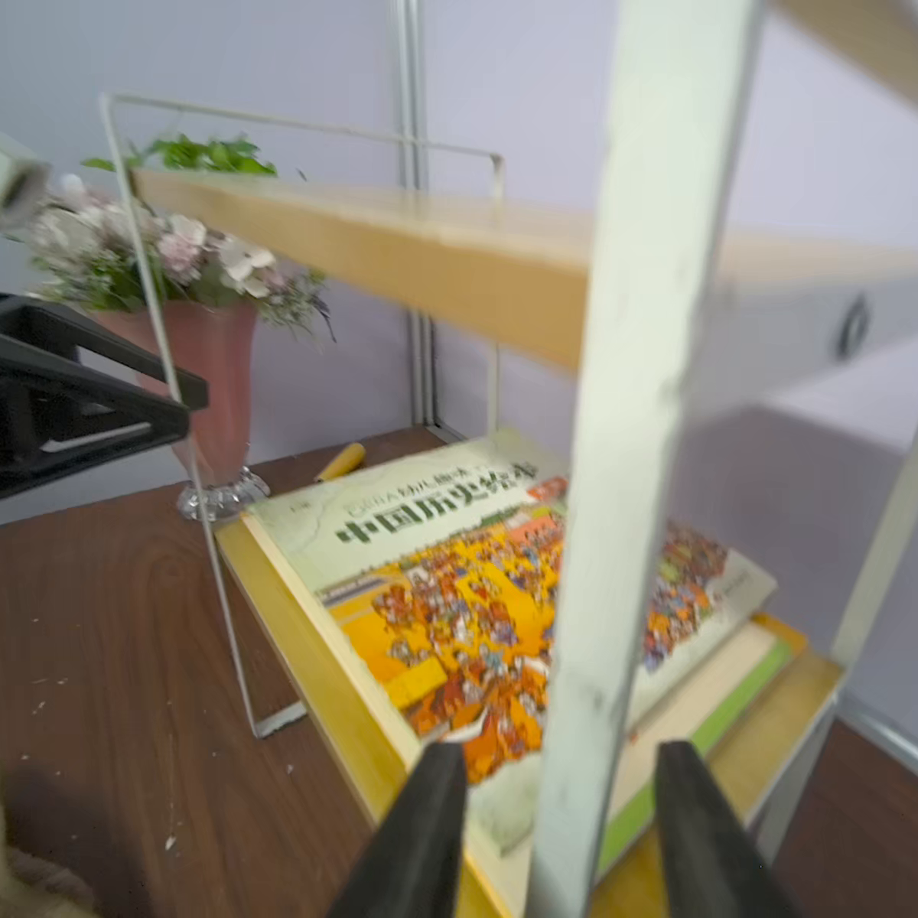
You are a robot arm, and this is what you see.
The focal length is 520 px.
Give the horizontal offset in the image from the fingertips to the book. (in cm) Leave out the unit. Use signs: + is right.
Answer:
-6.7
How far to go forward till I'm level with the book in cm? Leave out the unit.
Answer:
18.0
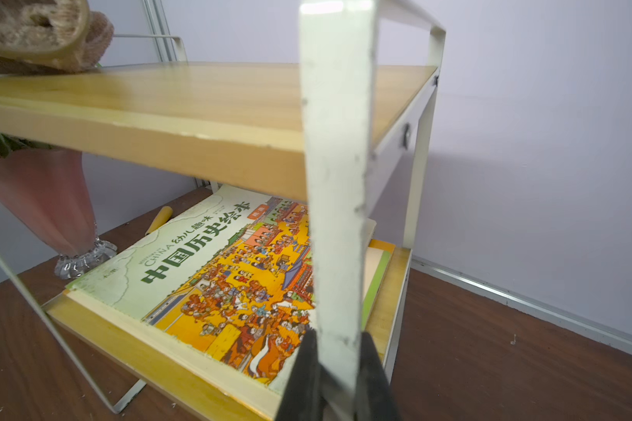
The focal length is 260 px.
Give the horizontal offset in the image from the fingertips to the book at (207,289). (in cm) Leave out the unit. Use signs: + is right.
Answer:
-10.5
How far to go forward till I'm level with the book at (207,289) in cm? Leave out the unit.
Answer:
11.0
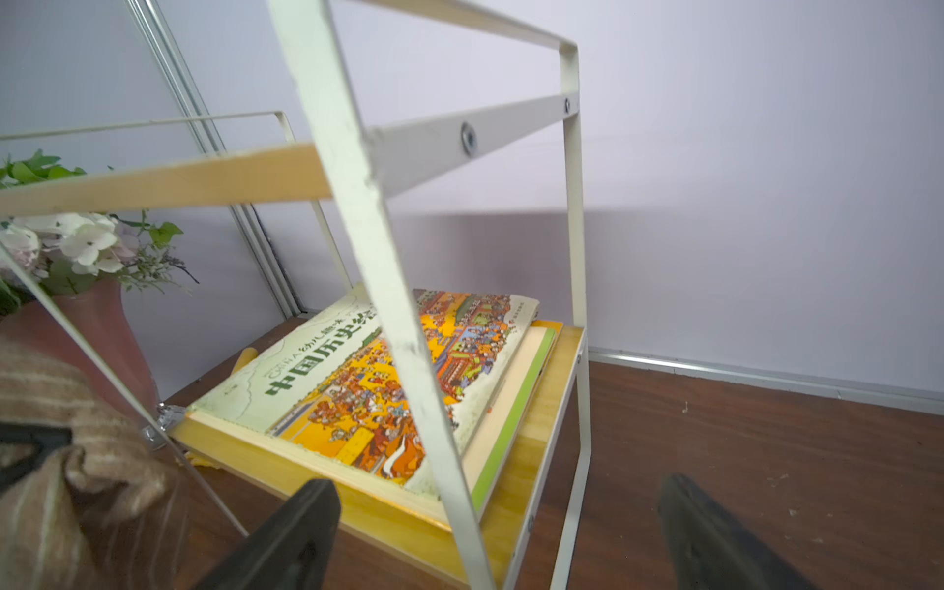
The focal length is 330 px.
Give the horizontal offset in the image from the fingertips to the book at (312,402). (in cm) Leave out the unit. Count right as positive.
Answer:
-12.7
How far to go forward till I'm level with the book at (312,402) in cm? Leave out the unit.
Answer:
12.8
